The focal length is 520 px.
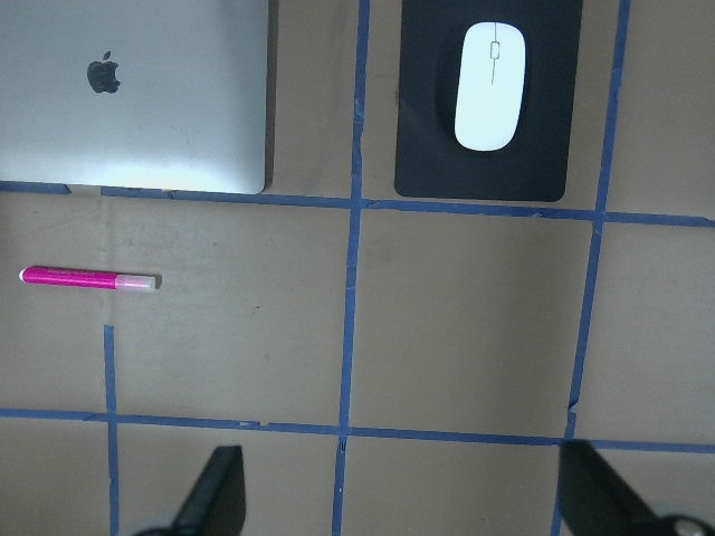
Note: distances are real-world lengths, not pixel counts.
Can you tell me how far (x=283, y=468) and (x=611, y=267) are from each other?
1.313 ft

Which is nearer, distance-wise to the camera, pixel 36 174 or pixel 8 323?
pixel 36 174

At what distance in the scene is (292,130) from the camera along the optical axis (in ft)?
1.63

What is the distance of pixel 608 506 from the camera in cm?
11.5

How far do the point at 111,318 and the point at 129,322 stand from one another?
0.02 m

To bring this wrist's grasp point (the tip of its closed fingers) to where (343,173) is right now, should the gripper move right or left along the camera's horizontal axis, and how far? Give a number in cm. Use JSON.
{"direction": "left", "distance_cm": 2.8}

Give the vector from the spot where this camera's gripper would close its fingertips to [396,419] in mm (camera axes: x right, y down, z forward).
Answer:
(26, 102, 389)

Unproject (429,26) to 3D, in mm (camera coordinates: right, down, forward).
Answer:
(64, -224, 480)

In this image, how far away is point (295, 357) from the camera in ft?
1.77

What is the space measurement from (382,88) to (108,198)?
0.29 m

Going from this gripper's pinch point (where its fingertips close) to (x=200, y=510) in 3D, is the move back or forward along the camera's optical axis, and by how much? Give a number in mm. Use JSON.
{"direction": "back", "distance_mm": 48}

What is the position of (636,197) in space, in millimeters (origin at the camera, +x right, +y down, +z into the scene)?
(269, -69, 505)

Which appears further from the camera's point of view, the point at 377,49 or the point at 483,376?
the point at 483,376

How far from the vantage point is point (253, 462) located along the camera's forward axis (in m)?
0.56

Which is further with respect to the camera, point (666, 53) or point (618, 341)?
point (618, 341)

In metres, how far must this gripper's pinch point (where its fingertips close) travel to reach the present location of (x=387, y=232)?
0.37

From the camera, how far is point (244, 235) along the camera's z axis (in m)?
0.52

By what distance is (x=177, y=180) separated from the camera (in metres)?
0.50

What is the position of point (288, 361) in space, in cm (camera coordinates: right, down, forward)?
(-7.4, 9.7, 53.9)

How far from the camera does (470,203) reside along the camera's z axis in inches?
20.03

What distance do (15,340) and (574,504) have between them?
0.58 metres

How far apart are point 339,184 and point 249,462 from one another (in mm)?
312

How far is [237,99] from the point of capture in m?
0.49

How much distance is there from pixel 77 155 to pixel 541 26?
1.487 feet

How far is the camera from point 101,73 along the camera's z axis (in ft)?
1.59
